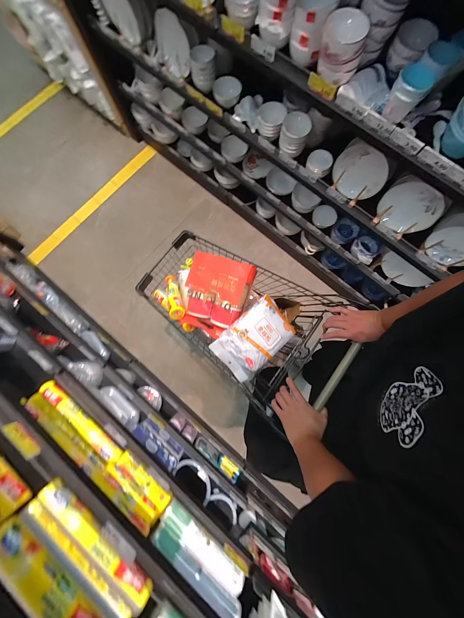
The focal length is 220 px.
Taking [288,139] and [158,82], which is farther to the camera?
[158,82]

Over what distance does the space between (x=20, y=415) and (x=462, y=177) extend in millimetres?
1370

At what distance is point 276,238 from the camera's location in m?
1.56

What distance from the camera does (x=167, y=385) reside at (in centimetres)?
146.8

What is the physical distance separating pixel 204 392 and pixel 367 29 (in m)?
1.73

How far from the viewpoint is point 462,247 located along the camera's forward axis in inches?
32.45

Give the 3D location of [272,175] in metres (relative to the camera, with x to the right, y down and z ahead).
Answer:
(0.226, -0.749, 1.219)

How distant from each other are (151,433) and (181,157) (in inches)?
69.22

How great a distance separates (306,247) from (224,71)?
3.156ft

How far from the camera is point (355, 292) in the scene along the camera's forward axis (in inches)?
57.09

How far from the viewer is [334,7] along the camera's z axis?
2.071ft

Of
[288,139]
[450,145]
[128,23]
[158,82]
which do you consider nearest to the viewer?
[450,145]

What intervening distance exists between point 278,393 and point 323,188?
0.88m

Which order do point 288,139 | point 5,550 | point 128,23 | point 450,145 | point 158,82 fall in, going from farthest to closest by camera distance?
point 158,82 > point 128,23 > point 288,139 > point 450,145 > point 5,550

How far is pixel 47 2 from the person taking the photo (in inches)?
45.60

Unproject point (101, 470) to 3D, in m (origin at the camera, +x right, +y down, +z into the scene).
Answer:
(-0.407, 0.507, 0.709)

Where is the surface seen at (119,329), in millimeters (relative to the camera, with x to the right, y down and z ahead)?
(-789, 142, 1575)

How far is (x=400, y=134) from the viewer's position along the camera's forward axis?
64.2 centimetres

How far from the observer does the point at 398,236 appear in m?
0.91

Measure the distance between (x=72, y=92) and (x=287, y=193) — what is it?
208.1cm

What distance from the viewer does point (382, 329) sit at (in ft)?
1.98

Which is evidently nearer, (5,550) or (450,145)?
(5,550)

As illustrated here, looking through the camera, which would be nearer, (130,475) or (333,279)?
(130,475)
